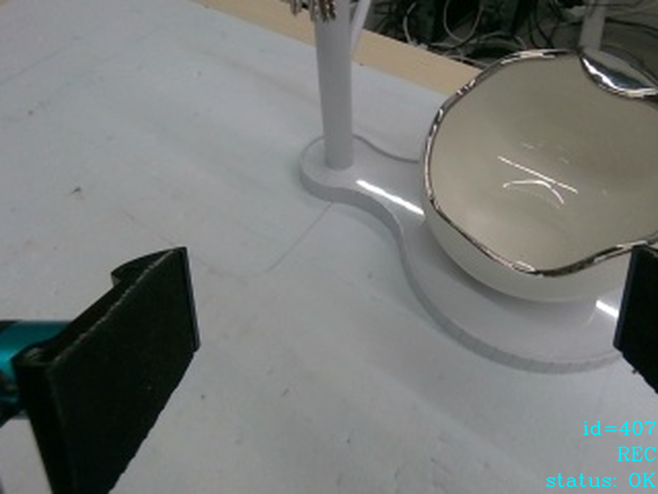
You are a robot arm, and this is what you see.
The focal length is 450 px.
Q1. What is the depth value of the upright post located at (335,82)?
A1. around 26.7 centimetres

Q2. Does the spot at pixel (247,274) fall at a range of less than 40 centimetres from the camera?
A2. yes

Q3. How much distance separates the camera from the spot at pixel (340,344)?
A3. around 26.2 centimetres

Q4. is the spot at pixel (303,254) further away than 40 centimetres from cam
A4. no

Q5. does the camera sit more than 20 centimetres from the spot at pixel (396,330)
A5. yes

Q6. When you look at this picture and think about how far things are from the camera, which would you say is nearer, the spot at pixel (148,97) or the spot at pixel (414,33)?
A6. the spot at pixel (148,97)

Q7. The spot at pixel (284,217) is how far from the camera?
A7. around 31.6 centimetres

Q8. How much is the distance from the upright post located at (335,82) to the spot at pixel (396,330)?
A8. around 15.2 centimetres

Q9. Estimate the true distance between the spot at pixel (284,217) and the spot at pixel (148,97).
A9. around 19.0 centimetres

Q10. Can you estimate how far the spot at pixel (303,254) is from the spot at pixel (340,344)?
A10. around 6.8 centimetres

